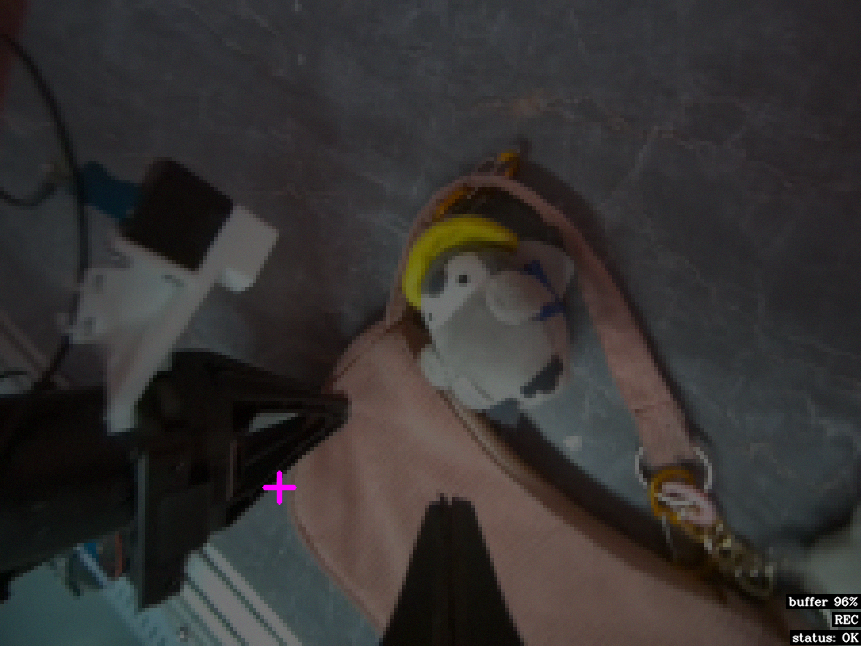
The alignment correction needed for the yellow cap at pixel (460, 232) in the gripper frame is one centimetre to the right and five centimetres up.
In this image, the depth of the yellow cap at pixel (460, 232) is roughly sixteen centimetres.
